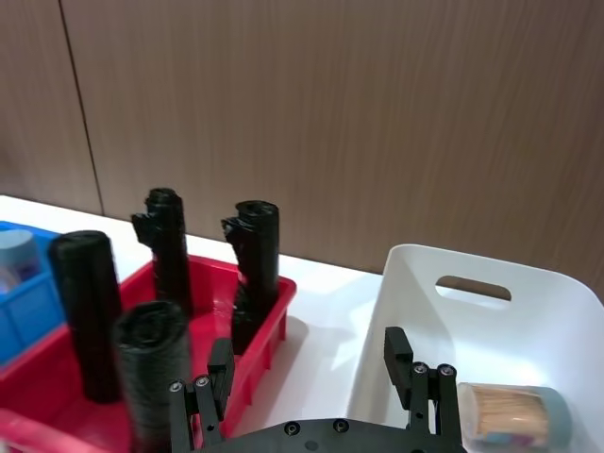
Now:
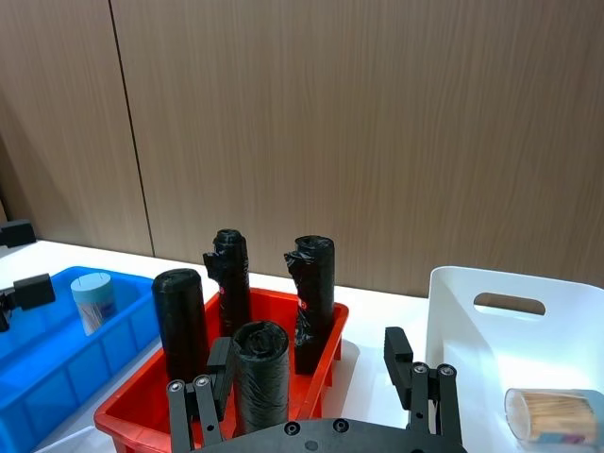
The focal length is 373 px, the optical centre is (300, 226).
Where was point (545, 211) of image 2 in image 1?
[523, 189]
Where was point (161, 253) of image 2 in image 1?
[111, 212]
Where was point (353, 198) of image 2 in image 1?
[317, 162]
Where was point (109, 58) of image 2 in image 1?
out of view
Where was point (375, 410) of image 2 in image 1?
[316, 396]
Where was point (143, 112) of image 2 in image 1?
[86, 49]
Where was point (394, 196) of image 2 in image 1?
[362, 163]
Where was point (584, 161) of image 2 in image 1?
[572, 135]
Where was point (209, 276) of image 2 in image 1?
[139, 240]
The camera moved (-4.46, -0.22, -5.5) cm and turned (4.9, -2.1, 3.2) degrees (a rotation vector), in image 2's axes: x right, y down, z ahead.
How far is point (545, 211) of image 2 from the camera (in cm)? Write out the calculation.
In image 1: (523, 189)
Lens distortion: small
With the camera's turn undone = (523, 189) rotated by (-4.9, 2.1, -3.2) degrees = (539, 208)
Disparity in x = 539 - 545 = -6 px, too small to triangulate
Depth ≈ 50.7 cm
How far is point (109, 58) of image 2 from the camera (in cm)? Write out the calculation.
In image 1: out of view, so can't triangulate
Depth ≈ 63.0 cm
